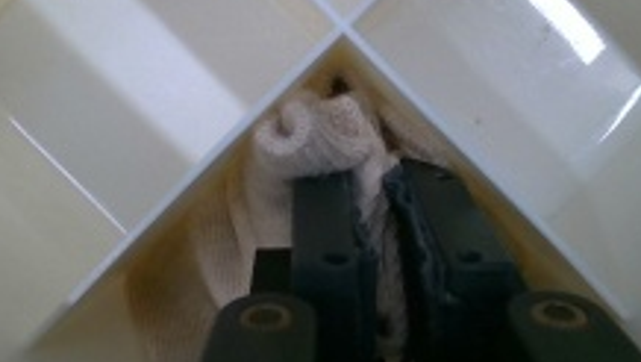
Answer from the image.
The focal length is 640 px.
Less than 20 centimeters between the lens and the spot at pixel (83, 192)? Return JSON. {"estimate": true}
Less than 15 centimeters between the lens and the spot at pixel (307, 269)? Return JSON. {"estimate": true}
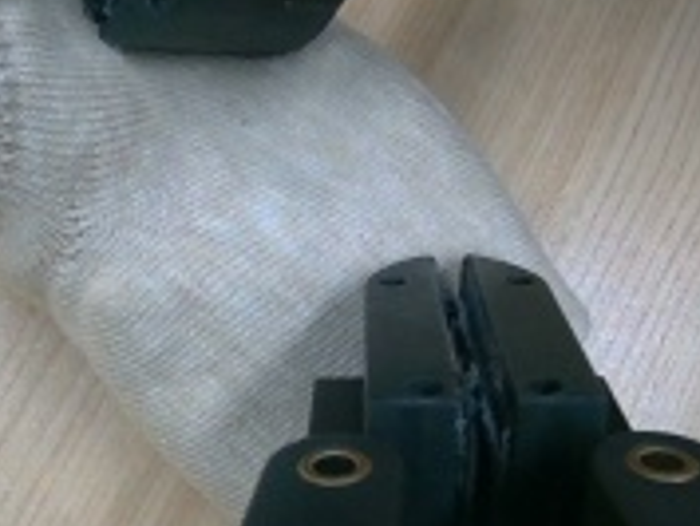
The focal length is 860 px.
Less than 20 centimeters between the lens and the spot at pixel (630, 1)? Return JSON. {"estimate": true}
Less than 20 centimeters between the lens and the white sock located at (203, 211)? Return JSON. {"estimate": true}
